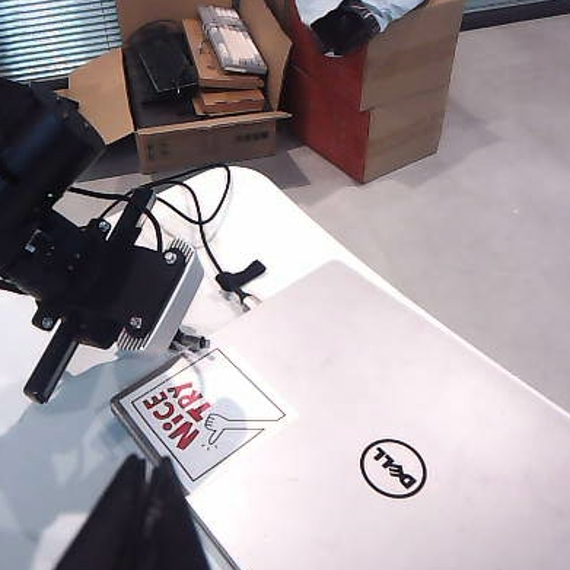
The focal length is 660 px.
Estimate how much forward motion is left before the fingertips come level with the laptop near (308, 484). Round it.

21 cm

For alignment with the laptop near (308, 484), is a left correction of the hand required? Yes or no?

no

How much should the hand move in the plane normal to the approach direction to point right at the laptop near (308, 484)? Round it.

right: 6 cm and down: 27 cm

